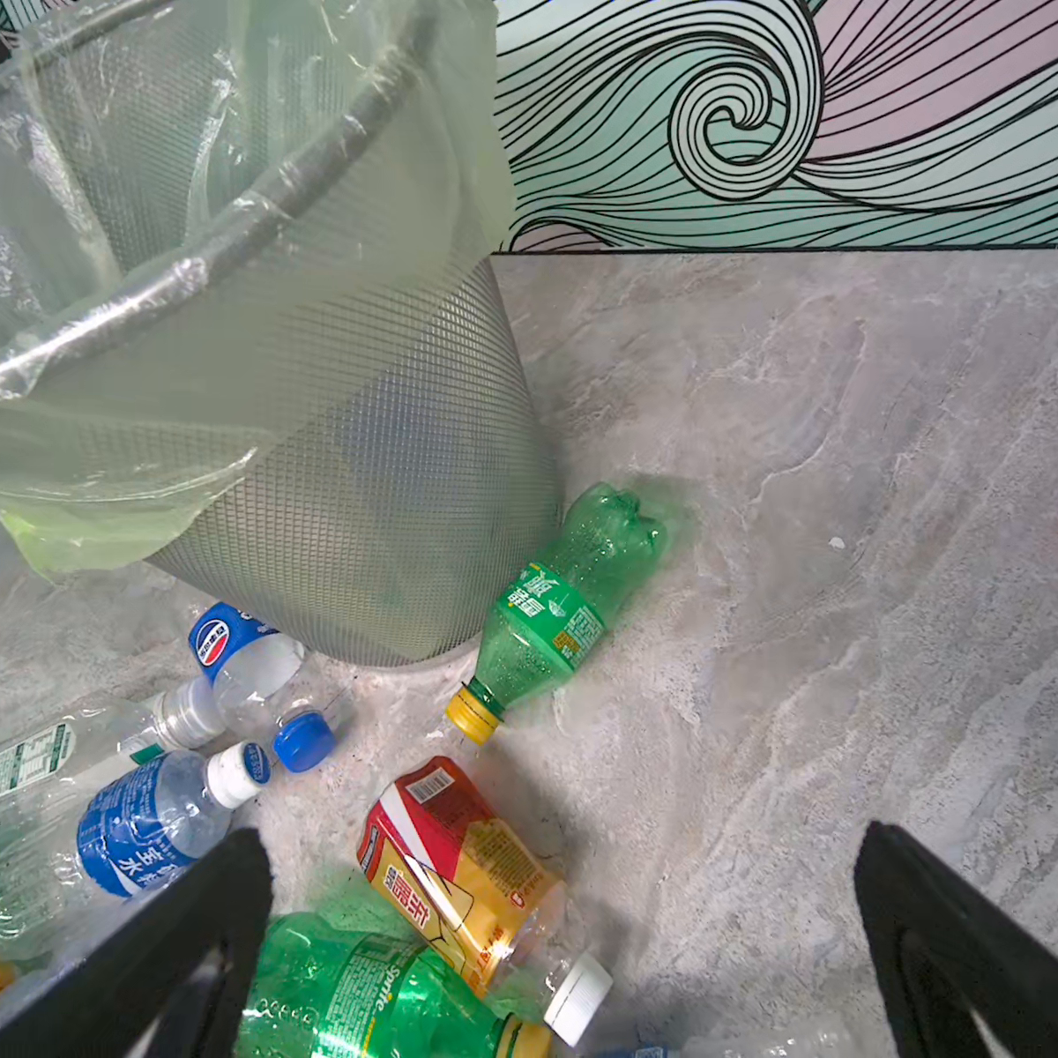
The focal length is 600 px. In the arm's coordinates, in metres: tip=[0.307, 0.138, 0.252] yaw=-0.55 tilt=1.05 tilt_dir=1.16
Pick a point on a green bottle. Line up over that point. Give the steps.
Green bottle: pixel (557, 607)
Spot straight below the gripper: (670, 906)
Error right in the image ≈ -0.043 m
Error up in the image ≈ 0.131 m
Image right, in the arm's axes = (cos(yaw), sin(yaw)) = (cos(-0.55), sin(-0.55)) = (0.853, -0.523)
Image up, in the arm's axes = (-sin(yaw), cos(yaw)) = (0.523, 0.853)
Move = error right × image right + error up × image up = -0.043 × (0.853, -0.523) + 0.131 × (0.523, 0.853) = (0.032, 0.134) m
New position = tip + move = (0.307, 0.138) + (0.032, 0.134) = (0.339, 0.272) m
Length of the move = √(0.032² + 0.134²) = 0.138 m
Lined up before moving (within 0.02 m)? 0.138 ≥ 0.02, so no
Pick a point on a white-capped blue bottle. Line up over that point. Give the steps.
White-capped blue bottle: pixel (158, 817)
Spot straight below the gripper: (670, 906)
Error right in the image ≈ -0.272 m
Error up in the image ≈ 0.041 m
Image right, in the arm's axes = (cos(yaw), sin(yaw)) = (cos(-0.55), sin(-0.55)) = (0.853, -0.523)
Image up, in the arm's axes = (-sin(yaw), cos(yaw)) = (0.523, 0.853)
Move = error right × image right + error up × image up = -0.272 × (0.853, -0.523) + 0.041 × (0.523, 0.853) = (-0.211, 0.177) m
New position = tip + move = (0.307, 0.138) + (-0.211, 0.177) = (0.096, 0.315) m
Length of the move = √((-0.211)² + 0.177²) = 0.275 m
Lined up before moving (within 0.02 m)? 0.275 ≥ 0.02, so no
